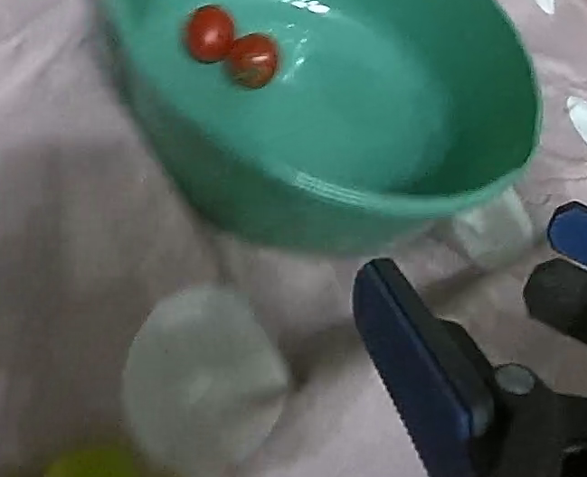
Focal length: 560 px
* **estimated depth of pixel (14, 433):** 17 cm
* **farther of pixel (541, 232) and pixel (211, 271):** Pixel (541, 232)
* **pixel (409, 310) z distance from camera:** 10 cm
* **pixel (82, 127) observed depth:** 21 cm
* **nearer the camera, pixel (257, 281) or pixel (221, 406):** Pixel (221, 406)
